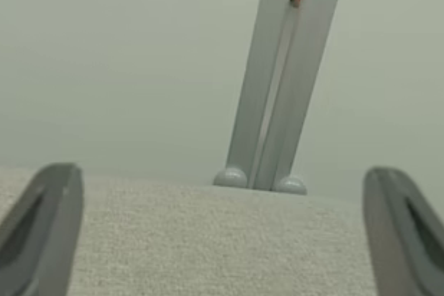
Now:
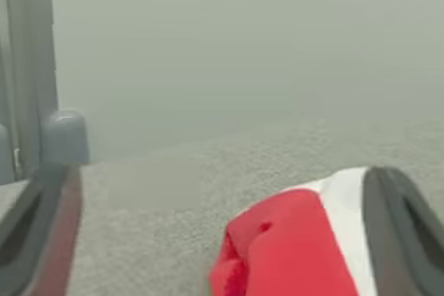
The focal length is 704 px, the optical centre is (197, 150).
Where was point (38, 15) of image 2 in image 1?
[298, 101]
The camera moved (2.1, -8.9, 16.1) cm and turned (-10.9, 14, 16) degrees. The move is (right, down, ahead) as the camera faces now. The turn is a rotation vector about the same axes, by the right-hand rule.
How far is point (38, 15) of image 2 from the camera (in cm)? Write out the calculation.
Match in image 1: (298, 101)
Lens distortion: small
Corrected for the turn = (298, 101) rotated by (10.9, -14, -16) degrees = (90, -38)
Parallax in y = -38 - 15 = -53 px
Pixels from centre = -38 - 150 = -188 px
Depth = (focal length × move down - pixels from centre × move ahead) / parallax = (704 × (-8.9) - (-188) × 16.1) / (-53) = (-6265.6 - (-3026.8)) / (-53) = -3238.8 / (-53) = 61.1 cm
